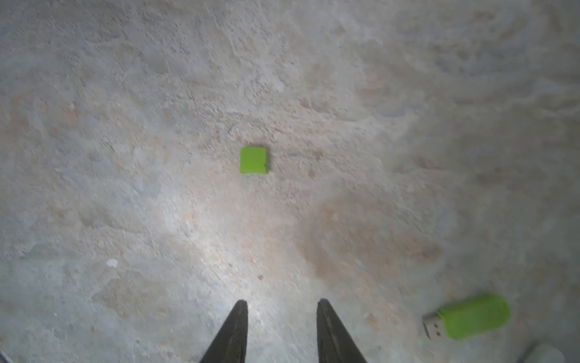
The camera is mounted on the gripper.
Lining up the fingers on the usb drive means moving them five inches right and two inches down.
